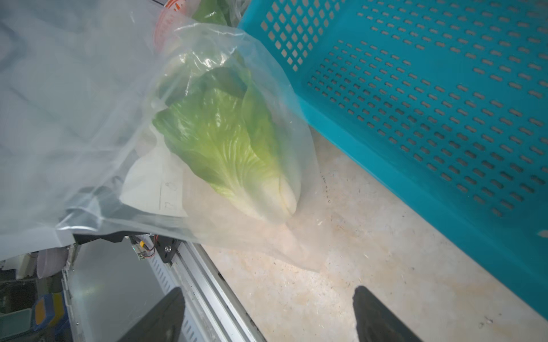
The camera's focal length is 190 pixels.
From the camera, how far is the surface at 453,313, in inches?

It's about 7.0 inches away.

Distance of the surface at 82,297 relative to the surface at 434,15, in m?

About 0.963 meters.

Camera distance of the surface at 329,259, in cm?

It's 24.1 centimeters away.

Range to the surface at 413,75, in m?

I'd estimate 0.214 meters.

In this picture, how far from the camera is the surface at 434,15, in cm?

Somewhere near 20.8 centimeters.

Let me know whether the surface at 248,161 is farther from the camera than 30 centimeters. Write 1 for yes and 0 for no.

0

